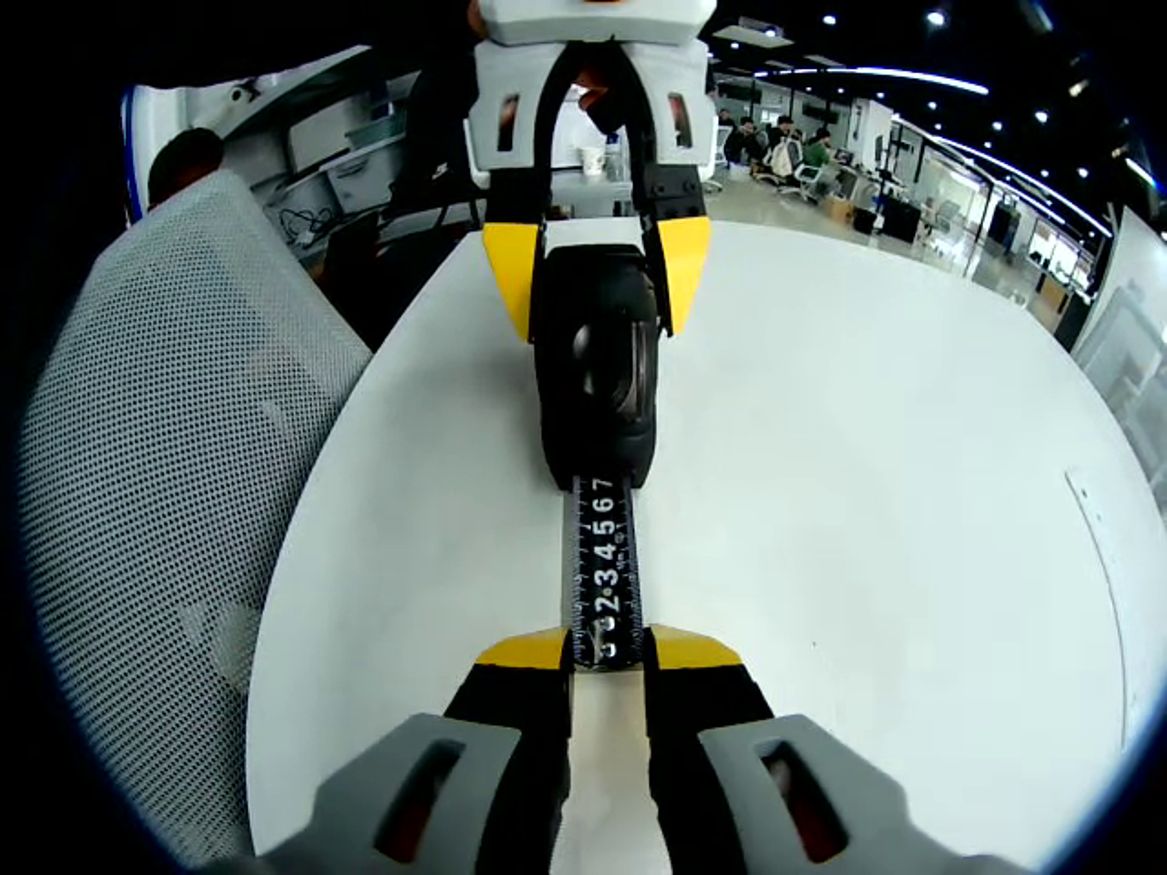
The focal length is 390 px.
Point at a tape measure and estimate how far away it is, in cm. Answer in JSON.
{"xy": [606, 575], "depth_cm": 12.4}
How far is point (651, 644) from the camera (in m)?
0.094
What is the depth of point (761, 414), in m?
0.192
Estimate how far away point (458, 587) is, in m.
0.137
